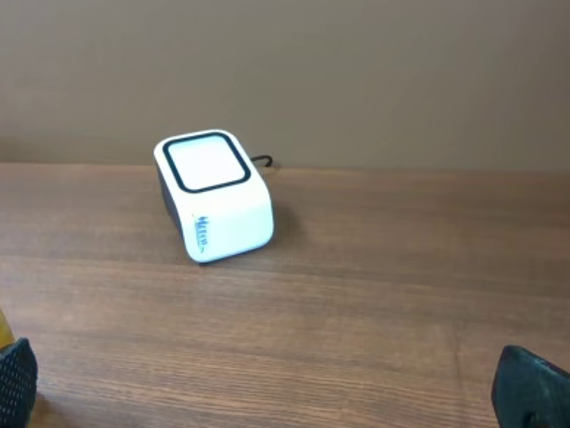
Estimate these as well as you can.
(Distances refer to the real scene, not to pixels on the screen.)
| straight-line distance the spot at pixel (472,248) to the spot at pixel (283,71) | 0.296 m |
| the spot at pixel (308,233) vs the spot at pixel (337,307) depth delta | 0.100 m |
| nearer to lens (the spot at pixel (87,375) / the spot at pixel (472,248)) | the spot at pixel (87,375) |
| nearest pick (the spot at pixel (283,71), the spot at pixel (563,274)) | the spot at pixel (563,274) |
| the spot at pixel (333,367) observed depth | 0.336 m |
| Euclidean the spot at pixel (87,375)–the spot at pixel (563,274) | 0.395 m |
